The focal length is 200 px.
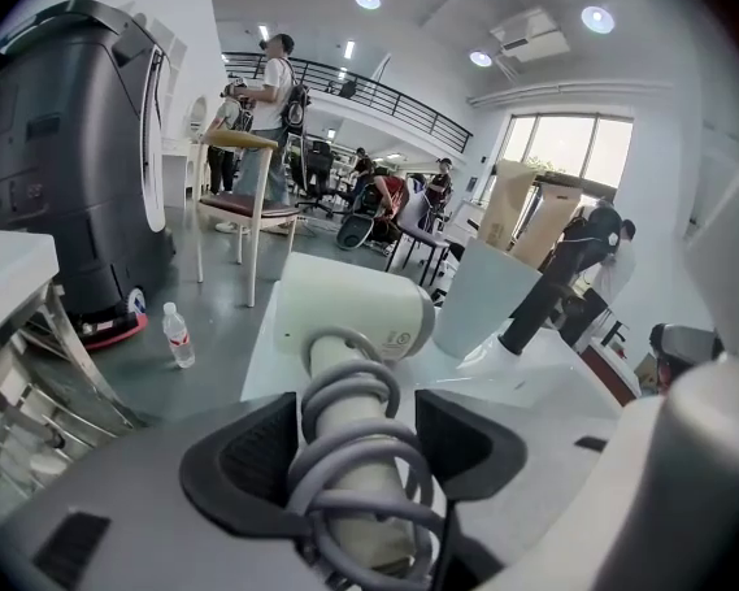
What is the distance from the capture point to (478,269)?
0.163m

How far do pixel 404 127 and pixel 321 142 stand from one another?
3.514 meters

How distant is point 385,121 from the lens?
13.722 ft

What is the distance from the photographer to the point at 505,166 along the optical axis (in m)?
0.137

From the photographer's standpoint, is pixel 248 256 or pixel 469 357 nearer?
pixel 469 357

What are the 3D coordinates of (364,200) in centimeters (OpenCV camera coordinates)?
(-4.9, -101.7, 197.5)

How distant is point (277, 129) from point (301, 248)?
3.150ft

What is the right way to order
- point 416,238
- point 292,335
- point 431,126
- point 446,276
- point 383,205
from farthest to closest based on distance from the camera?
1. point 431,126
2. point 446,276
3. point 383,205
4. point 416,238
5. point 292,335

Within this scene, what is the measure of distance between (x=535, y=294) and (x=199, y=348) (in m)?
0.903

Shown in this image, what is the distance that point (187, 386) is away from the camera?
414mm

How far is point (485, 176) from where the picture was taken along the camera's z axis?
15.289ft

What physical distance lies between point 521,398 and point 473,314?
0.121 meters

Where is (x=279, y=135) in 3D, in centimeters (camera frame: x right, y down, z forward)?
(-63.2, -116.6, 110.2)

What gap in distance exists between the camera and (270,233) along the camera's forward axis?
5.484 ft

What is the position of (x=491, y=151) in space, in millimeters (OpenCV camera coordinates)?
(3463, -4035, 4300)

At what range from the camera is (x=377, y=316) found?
113mm

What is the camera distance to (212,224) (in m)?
1.434

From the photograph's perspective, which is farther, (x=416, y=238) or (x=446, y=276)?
(x=446, y=276)

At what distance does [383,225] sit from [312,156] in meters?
1.622

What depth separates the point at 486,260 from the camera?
15.6cm

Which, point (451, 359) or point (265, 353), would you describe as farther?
point (451, 359)

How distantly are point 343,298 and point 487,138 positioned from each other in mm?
7146

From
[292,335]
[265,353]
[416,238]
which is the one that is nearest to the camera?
[292,335]
